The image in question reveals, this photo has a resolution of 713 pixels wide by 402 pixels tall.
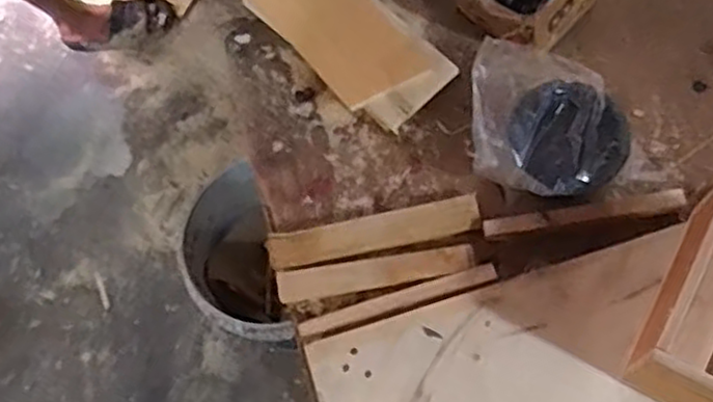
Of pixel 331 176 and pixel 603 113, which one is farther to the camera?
pixel 331 176

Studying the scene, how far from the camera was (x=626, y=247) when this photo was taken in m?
0.66

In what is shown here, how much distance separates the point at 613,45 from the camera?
75.6 cm

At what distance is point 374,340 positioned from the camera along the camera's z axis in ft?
2.12

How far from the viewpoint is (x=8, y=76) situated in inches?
65.65

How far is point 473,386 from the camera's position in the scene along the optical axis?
61.9cm

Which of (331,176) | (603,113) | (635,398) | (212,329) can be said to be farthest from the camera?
(212,329)

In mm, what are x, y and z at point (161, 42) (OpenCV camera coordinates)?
(-429, -350, 1650)

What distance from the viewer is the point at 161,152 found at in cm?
158.9

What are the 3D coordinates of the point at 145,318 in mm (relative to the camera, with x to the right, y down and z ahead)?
(-412, 230, 1471)

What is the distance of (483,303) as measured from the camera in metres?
0.65

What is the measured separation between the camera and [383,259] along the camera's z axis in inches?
27.17

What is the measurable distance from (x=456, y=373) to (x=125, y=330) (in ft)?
3.29

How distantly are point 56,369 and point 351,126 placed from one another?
0.99m

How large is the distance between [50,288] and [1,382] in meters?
0.20

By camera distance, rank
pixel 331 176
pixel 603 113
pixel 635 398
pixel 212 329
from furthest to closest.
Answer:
pixel 212 329, pixel 331 176, pixel 603 113, pixel 635 398

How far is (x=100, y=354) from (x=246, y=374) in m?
0.29

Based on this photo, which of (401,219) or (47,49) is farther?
(47,49)

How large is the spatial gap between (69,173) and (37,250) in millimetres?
172

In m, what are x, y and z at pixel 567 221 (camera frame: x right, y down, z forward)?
(0.191, 0.019, 0.673)

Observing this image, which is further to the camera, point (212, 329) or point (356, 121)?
point (212, 329)

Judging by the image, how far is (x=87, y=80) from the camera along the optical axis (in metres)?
1.65

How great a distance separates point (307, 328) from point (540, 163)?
0.25 m
